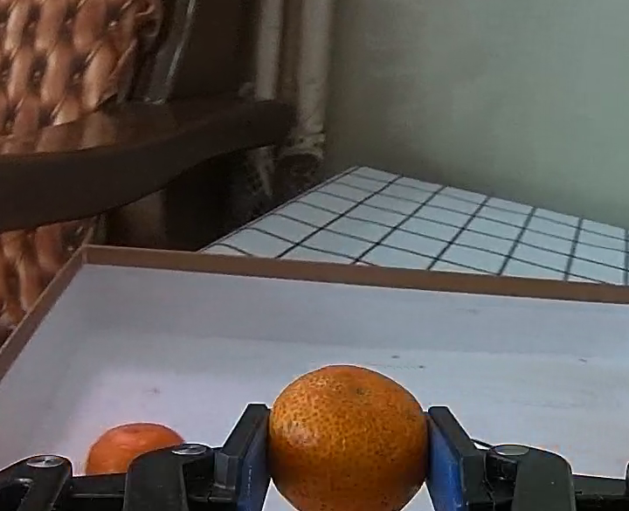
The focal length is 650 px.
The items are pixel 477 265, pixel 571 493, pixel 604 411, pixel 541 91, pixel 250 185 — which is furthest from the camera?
pixel 250 185

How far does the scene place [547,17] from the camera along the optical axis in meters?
0.589

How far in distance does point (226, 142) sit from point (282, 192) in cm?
18.2

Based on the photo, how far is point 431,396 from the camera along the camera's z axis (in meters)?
0.304

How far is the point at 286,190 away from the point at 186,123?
0.776 feet

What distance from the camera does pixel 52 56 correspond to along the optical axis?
58.1 cm

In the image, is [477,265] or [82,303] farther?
[477,265]

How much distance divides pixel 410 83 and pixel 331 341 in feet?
1.364

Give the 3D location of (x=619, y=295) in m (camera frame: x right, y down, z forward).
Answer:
(0.169, 0.022, 0.334)

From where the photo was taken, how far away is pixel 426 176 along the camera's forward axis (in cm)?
69.6

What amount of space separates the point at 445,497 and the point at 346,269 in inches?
9.04

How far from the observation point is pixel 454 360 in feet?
1.094

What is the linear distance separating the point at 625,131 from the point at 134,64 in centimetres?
47.5

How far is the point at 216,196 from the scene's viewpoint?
0.622 metres

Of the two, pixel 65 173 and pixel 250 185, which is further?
pixel 250 185

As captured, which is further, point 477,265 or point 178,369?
point 477,265

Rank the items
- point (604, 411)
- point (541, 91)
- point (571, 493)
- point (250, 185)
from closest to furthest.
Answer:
point (571, 493) → point (604, 411) → point (541, 91) → point (250, 185)

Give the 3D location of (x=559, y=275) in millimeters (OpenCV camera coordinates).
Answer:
(182, 15, 462)

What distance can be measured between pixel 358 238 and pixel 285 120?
21.4 centimetres

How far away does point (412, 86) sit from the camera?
0.673 metres

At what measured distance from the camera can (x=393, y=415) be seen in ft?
0.418

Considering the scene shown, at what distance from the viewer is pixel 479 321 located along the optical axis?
0.336 m

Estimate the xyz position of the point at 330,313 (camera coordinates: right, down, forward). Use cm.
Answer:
(0.8, 3.0, 33.4)
